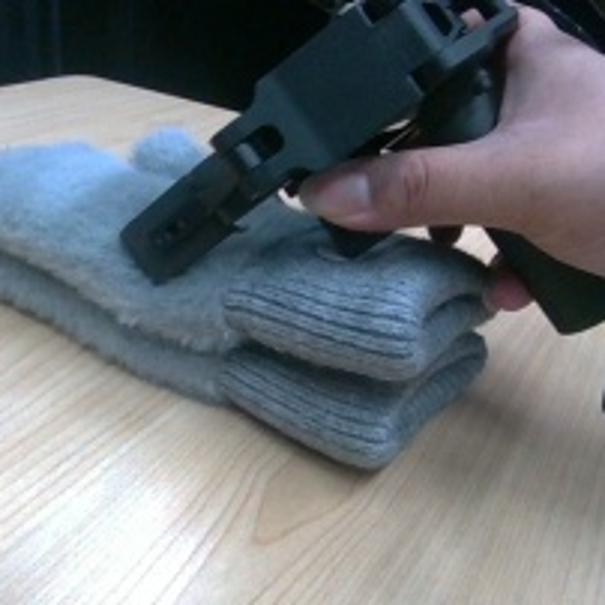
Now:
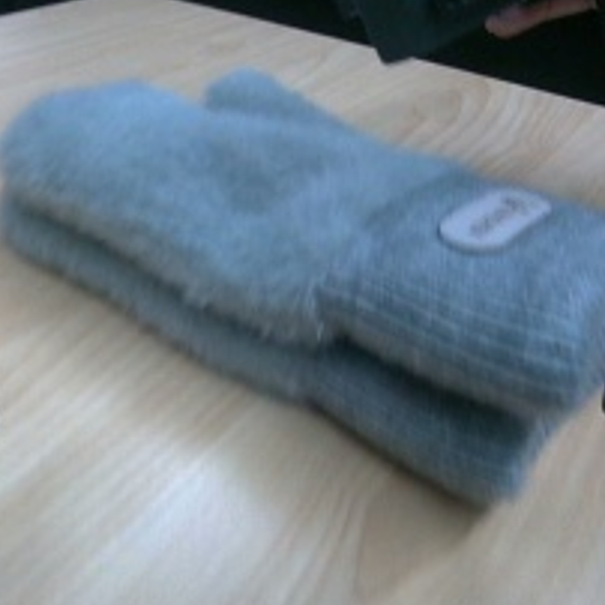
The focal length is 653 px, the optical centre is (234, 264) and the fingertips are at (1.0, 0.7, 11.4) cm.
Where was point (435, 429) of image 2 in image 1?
[322, 407]
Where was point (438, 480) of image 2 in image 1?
[328, 453]
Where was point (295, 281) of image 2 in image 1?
[205, 293]
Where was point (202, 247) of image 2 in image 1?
[134, 275]
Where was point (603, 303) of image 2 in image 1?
[431, 286]
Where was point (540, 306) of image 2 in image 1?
[384, 287]
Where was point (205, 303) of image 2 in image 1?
[135, 321]
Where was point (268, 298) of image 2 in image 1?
[184, 309]
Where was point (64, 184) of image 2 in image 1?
[18, 222]
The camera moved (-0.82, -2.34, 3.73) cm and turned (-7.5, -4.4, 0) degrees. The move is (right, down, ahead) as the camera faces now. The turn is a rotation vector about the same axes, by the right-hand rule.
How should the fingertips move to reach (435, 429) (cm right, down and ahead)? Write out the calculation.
Same point in image 1: (322, 407)
Lens distortion: small
With the camera's turn undone = (322, 407) rotated by (7.5, 4.4, 0) degrees = (371, 321)
Disparity in y = 321 - 429 = -108 px
Pixels from centre = 321 - 264 = 57 px
Depth = (focal length * move down - pixels from centre * move ahead) / disparity = (653 * (-2.34) - 57 * 3.73) / (-108) = (-1528.02 - 212.61) / (-108) = -1740.63 / (-108) = 16.1 cm
Right of the camera = (x - centre x) * depth / focal length = (435 - 234) * 16.1 / 653 = 5.0 cm
Down from the camera = (y - centre y) * depth / focal length = (429 - 264) * 16.1 / 653 = 4.1 cm
Offset = (right, down, depth) - fingertips = (5.0, 4.1, 16.1) - (1.0, 0.7, 11.4) = (4.0, 3.4, 4.7) cm
Would closing now pinch that exact spot? no
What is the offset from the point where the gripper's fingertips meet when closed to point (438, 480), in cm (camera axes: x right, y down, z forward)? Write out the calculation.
Same point in image 1: (328, 453)
Lens distortion: small
With the camera's turn undone = (328, 453) rotated by (7.5, 4.4, 0) degrees = (376, 365)
Disparity in y = 365 - 480 = -115 px
Pixels from centre = 365 - 264 = 101 px
Depth = (focal length * move down - pixels from centre * move ahead) / disparity = (653 * (-2.34) - 101 * 3.73) / (-115) = (-1528.02 - 376.73) / (-115) = -1904.75 / (-115) = 16.6 cm
Right of the camera = (x - centre x) * depth / focal length = (438 - 234) * 16.6 / 653 = 5.2 cm
Down from the camera = (y - centre y) * depth / focal length = (480 - 264) * 16.6 / 653 = 5.5 cm
Offset = (right, down, depth) - fingertips = (5.2, 5.5, 16.6) - (1.0, 0.7, 11.4) = (4.2, 4.8, 5.2) cm
Would closing now pinch that exact spot? no
